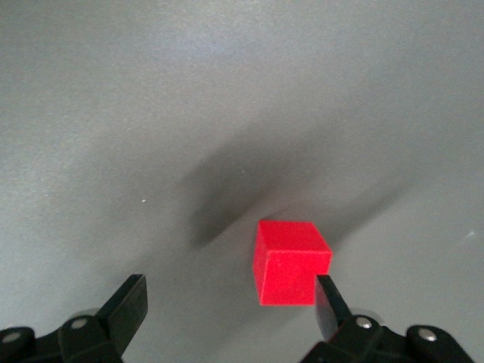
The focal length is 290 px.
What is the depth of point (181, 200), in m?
0.168
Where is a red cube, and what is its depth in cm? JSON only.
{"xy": [289, 261], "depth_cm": 14.6}
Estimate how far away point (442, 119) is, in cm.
17.0
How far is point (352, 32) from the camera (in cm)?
15.0
